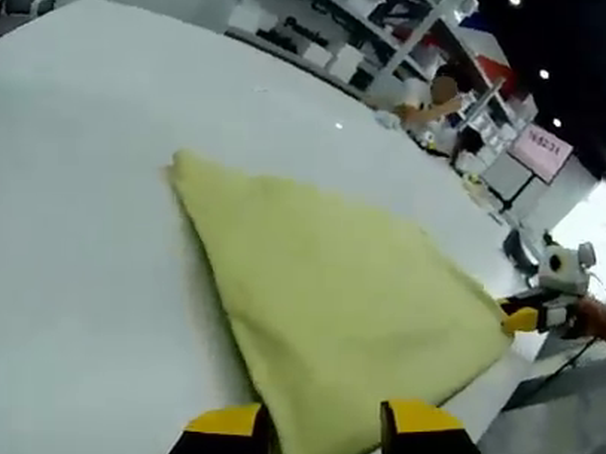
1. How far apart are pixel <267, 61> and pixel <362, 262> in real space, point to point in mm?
824
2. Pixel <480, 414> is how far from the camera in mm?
197
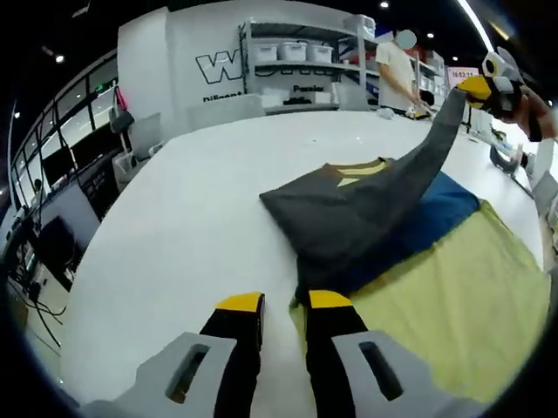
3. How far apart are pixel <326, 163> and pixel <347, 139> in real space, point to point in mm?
202
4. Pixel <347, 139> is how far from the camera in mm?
437
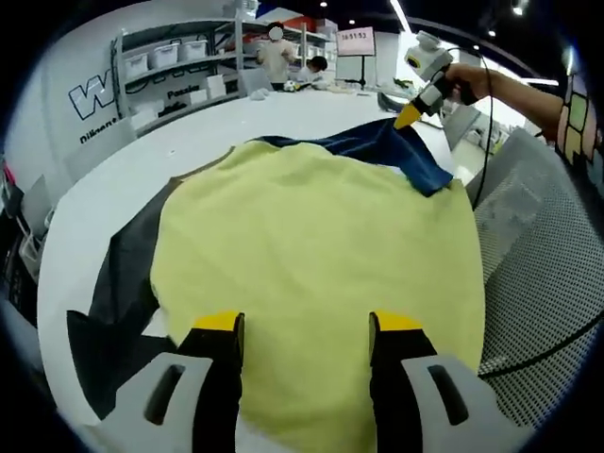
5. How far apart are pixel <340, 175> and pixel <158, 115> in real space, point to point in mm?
2261
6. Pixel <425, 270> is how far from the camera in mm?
156
